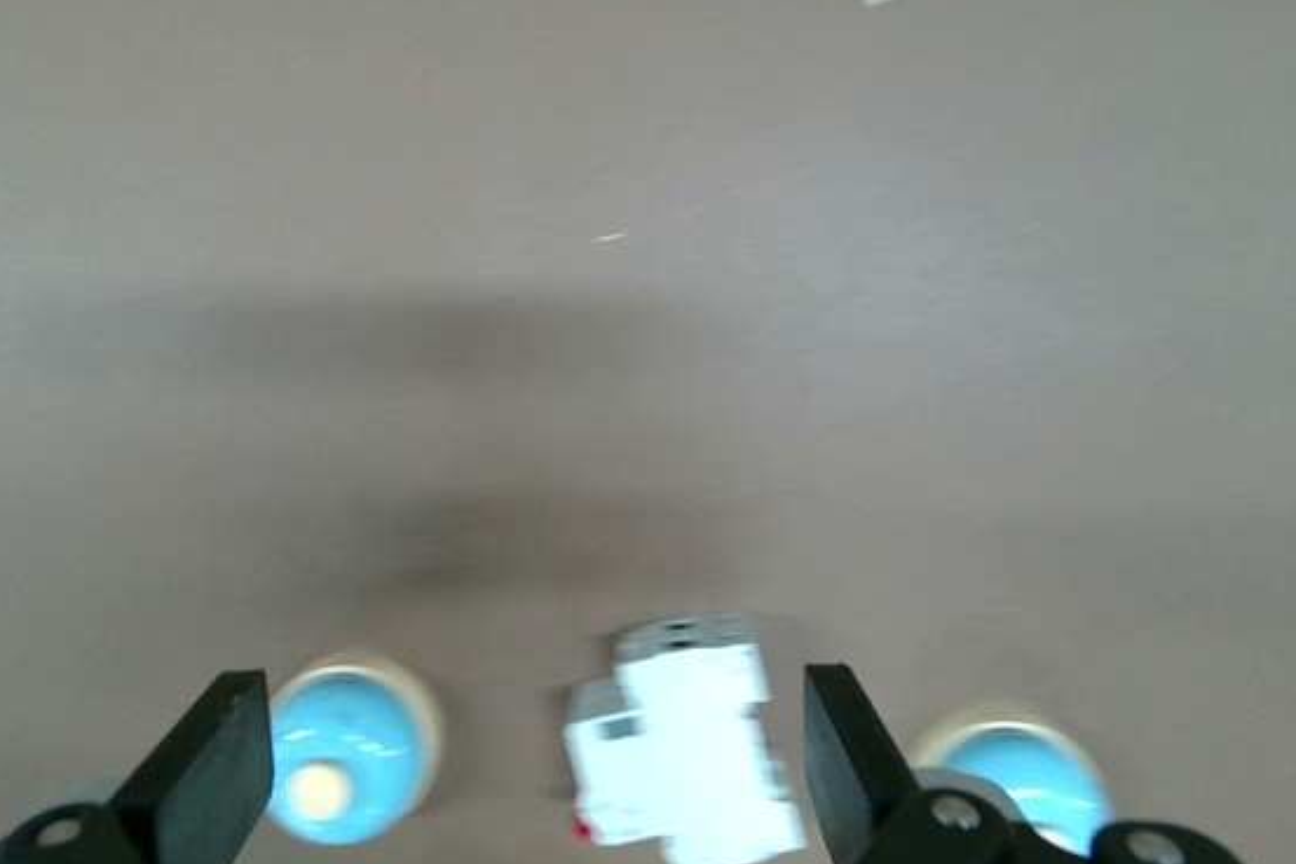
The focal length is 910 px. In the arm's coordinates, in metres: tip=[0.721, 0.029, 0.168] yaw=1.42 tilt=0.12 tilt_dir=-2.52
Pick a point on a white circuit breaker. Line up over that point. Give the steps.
White circuit breaker: pixel (666, 745)
Where the gripper would land: (603, 500)
Error right in the picture ≈ 0.023 m
Error up in the picture ≈ -0.077 m
Picture right, in the arm's axes = (cos(yaw), sin(yaw)) = (cos(1.42), sin(1.42)) = (0.150, 0.989)
Picture up, in the arm's axes = (-sin(yaw), cos(yaw)) = (-0.989, 0.150)
Move = error right × picture right + error up × picture up = 0.023 × (0.150, 0.989) + (-0.077) × (-0.989, 0.150) = (0.080, 0.011) m
Goal = tip + move = (0.721, 0.029) + (0.080, 0.011) = (0.801, 0.040) m
Distance to move = √(0.080² + 0.011²) = 0.081 m
Lined up already (within 0.02 m)? 0.081 ≥ 0.02, so no
